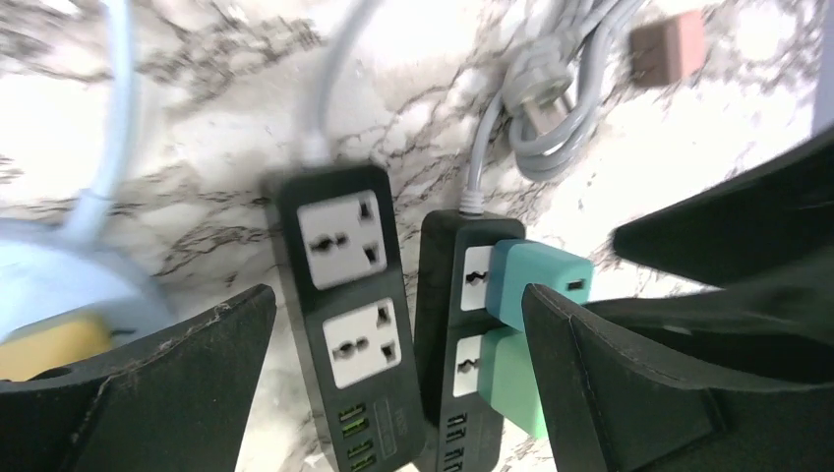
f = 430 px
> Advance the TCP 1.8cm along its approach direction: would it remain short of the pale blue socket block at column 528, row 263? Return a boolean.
true
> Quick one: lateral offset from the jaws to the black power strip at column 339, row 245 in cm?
left 2.6
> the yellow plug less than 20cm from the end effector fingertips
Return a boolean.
true
